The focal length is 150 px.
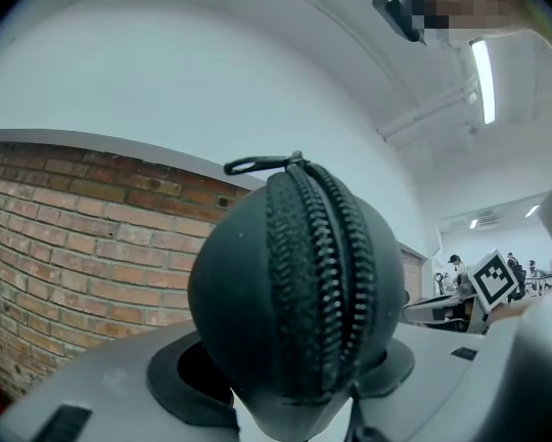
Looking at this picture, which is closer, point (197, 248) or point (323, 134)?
point (197, 248)

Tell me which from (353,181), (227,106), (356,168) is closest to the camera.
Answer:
(227,106)

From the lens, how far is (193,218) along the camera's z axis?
48.5 centimetres

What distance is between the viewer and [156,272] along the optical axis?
0.384m

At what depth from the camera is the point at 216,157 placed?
1.408ft

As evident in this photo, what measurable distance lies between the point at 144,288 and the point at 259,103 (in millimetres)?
793

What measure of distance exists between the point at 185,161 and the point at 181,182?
103 mm

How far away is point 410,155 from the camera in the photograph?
208.6 centimetres

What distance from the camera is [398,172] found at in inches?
62.49

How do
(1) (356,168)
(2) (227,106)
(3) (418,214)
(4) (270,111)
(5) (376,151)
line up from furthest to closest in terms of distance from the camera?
(3) (418,214) > (5) (376,151) > (1) (356,168) > (4) (270,111) > (2) (227,106)

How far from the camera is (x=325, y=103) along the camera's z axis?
0.942m

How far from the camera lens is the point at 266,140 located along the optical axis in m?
0.547

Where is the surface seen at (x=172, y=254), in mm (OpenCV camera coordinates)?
(-323, 97, 423)

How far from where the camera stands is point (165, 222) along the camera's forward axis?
1.426 ft

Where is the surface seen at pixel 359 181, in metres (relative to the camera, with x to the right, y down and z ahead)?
(0.506, -0.249, 0.873)

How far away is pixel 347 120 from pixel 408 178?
1.713 m

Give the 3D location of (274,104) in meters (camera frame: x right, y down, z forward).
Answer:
(-0.010, -0.537, 0.635)

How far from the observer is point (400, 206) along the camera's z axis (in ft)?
4.263

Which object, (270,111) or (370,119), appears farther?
(370,119)

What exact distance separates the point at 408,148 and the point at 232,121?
290.4 cm

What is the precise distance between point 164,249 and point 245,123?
508mm

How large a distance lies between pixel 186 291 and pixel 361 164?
1.197 meters

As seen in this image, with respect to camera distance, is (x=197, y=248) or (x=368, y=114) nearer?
(x=197, y=248)
